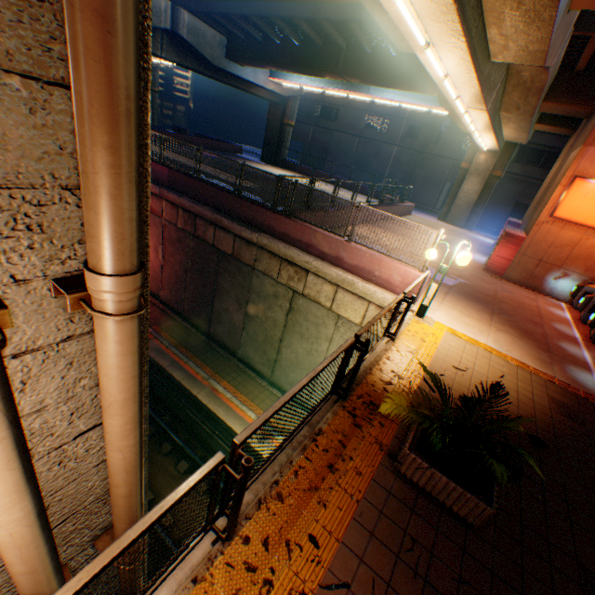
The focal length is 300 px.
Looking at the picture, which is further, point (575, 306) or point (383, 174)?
point (383, 174)

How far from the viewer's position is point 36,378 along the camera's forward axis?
5.12 ft

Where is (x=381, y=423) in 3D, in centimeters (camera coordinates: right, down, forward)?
(128, 192, 454)

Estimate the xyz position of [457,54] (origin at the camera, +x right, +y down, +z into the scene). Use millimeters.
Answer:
(4009, -6078, 7438)

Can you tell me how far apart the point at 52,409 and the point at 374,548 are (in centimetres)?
324

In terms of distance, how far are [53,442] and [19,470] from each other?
580 mm

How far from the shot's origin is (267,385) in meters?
13.1

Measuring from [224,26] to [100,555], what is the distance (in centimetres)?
2843

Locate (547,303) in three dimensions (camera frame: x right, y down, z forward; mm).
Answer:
(10331, 250, 12312)

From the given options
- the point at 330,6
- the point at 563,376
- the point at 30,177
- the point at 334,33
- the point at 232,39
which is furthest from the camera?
the point at 232,39

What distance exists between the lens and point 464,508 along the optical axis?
3451 millimetres

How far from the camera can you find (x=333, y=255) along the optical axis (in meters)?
9.92

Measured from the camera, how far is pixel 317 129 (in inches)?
1682

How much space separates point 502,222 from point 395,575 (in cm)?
3959

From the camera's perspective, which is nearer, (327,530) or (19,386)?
(19,386)

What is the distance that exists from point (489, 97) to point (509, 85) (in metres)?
2.32

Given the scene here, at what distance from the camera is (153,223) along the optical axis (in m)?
15.0

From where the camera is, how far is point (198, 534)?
9.30 feet

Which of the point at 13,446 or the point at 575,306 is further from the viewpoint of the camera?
the point at 575,306

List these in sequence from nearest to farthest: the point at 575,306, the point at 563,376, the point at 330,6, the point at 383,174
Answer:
1. the point at 563,376
2. the point at 575,306
3. the point at 330,6
4. the point at 383,174

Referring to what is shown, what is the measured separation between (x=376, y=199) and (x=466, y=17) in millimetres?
24919

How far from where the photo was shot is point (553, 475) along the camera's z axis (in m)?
4.47

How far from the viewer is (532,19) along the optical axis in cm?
639
